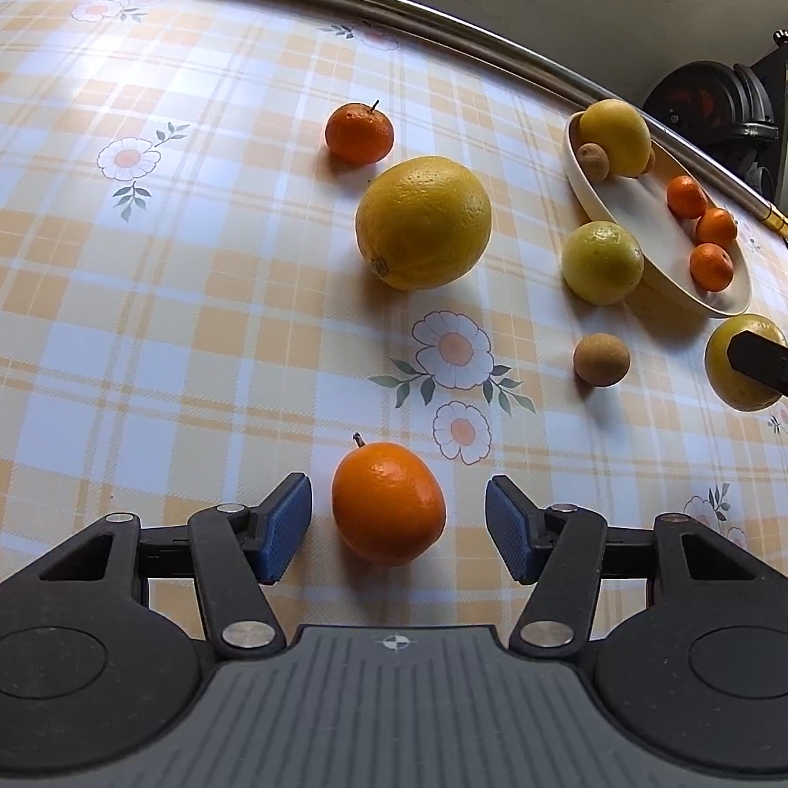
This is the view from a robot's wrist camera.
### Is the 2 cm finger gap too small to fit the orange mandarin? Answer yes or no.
Yes

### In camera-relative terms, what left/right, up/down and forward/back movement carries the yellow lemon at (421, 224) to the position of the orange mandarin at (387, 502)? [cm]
1.2 to the left, 9.1 down, 5.0 back

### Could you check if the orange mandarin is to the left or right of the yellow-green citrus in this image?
left

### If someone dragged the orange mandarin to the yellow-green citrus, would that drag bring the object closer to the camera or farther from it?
farther

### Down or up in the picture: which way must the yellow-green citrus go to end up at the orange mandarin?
down

